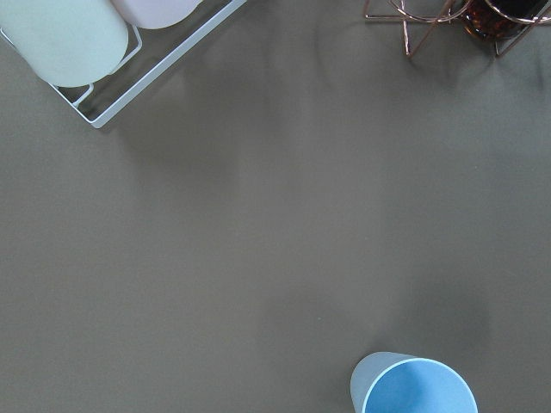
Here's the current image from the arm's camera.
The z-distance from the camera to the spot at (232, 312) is 0.343 meters.
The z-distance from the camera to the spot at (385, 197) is 0.365 meters.
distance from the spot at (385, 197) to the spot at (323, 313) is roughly 0.118 meters
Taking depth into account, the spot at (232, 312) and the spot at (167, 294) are 0.058 meters apart.
